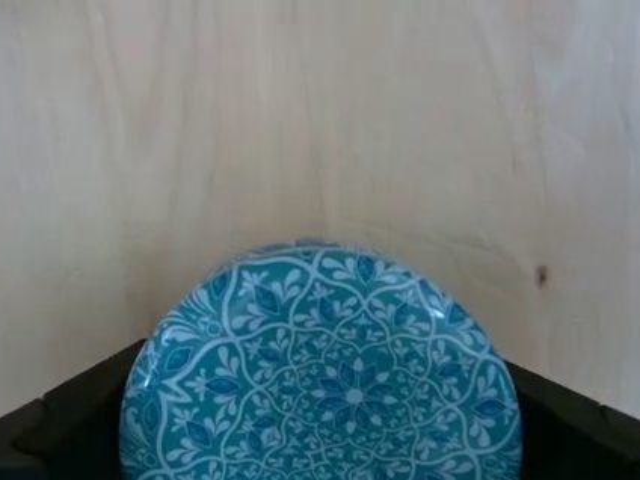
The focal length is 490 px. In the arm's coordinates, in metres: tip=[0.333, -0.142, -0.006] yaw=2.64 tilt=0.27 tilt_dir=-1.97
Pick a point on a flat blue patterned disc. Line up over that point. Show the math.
Flat blue patterned disc: at (320, 394)
Going straight down, the gripper lands at: (301, 362)
Offset right in the picture: about 0.000 m
Offset up in the picture: about 0.006 m (as if seen from straight overhead; perspective puts the point's pixel below the landing spot)
Picture right, in the arm's axes = (cos(yaw), sin(yaw)) = (cos(2.64), sin(2.64)) = (-0.877, 0.481)
Picture up, in the arm's axes = (-sin(yaw), cos(yaw)) = (-0.481, -0.877)
Move = offset right * picture right + offset up * picture up = 0.000 * (-0.877, 0.481) + 0.006 * (-0.481, -0.877) = (-0.003, -0.005) m
Goal = tip + move = (0.333, -0.142) + (-0.003, -0.005) = (0.330, -0.147) m
Length of the move = sqrt((-0.003)^2 + (-0.005)^2) = 0.006 m
Already lined up (within 0.02 m)? 0.006 < 0.02, so yes
